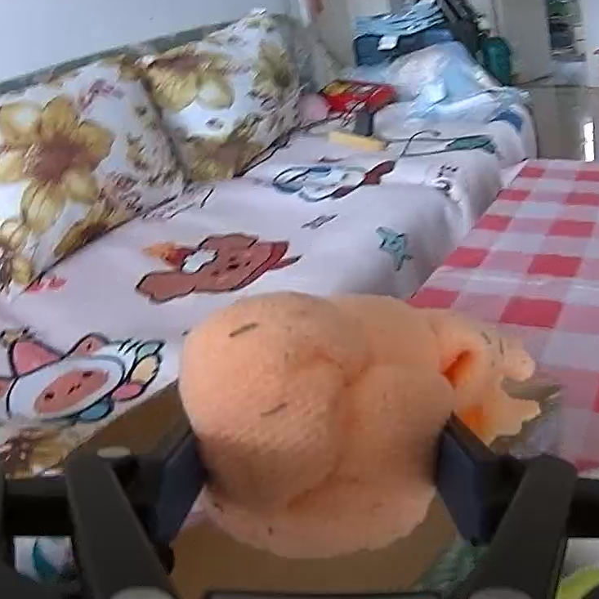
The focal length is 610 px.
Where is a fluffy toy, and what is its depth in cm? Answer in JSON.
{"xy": [319, 409], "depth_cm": 11.3}
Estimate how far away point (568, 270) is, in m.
0.607
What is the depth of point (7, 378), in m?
0.758
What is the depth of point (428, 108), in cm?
173.8
